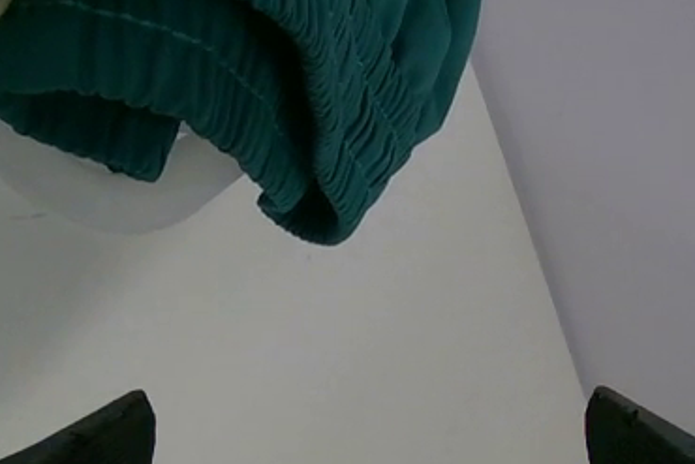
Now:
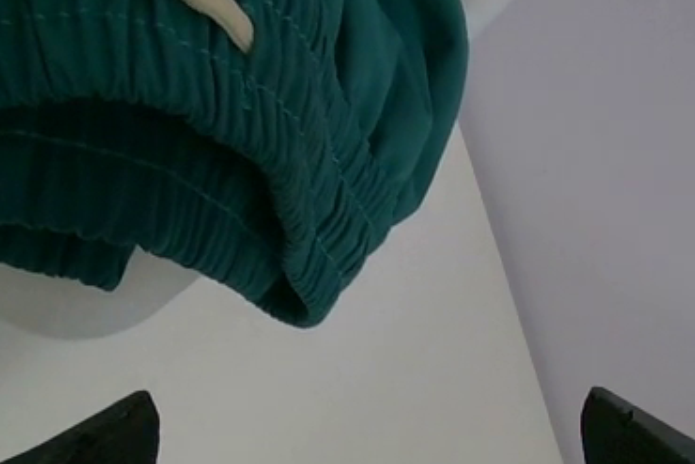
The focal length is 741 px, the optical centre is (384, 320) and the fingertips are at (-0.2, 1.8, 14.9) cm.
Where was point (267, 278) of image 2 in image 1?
[298, 186]
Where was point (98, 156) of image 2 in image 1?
[142, 28]
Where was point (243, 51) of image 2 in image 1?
out of view
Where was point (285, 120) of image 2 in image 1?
out of view
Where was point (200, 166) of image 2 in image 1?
[235, 46]
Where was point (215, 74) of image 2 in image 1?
out of view
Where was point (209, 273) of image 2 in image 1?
[245, 163]
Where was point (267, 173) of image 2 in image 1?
[300, 45]
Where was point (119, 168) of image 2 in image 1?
[161, 41]
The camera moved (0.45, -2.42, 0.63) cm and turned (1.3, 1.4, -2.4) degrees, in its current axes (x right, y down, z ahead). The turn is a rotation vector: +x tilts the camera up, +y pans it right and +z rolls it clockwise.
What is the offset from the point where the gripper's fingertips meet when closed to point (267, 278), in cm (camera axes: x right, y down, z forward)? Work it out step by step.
Same point in image 1: (298, 186)
Lens distortion: small
With the camera's turn undone = (298, 186) rotated by (-1.3, -1.4, 2.4) degrees = (285, 199)
Disparity in y = 199 - 278 = -79 px
Pixels from centre = 199 - 320 = -121 px
Depth = (focal length * move down - pixels from centre * move ahead) / disparity = (741 * (-2.42) - (-121) * 0.63) / (-79) = (-1793.22 - (-76.23)) / (-79) = -1716.99 / (-79) = 21.7 cm
Right of the camera = (x - centre x) * depth / focal length = (267 - 384) * 21.7 / 741 = -3.4 cm
Down from the camera = (y - centre y) * depth / focal length = (278 - 320) * 21.7 / 741 = -1.2 cm
Offset = (right, down, depth) - fingertips = (-3.4, -1.2, 21.7) - (-0.2, 1.8, 14.9) = (-3.2, -3.0, 6.8) cm
Between the fingers? no
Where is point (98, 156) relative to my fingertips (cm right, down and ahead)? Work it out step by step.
Same point in image 1: (142, 28)
Lens distortion: small
With the camera's turn undone = (142, 28) rotated by (-1.3, -1.4, 2.4) degrees = (136, 35)
Disparity in y = 35 - 156 = -121 px
Pixels from centre = 35 - 320 = -285 px
Depth = (focal length * move down - pixels from centre * move ahead) / disparity = (741 * (-2.42) - (-285) * 0.63) / (-121) = (-1793.22 - (-179.55)) / (-121) = -1613.67 / (-121) = 13.3 cm
Right of the camera = (x - centre x) * depth / focal length = (98 - 384) * 13.3 / 741 = -5.1 cm
Down from the camera = (y - centre y) * depth / focal length = (156 - 320) * 13.3 / 741 = -2.9 cm
Offset = (right, down, depth) - fingertips = (-5.1, -2.9, 13.3) - (-0.2, 1.8, 14.9) = (-4.9, -4.7, -1.6) cm
Between the fingers? no
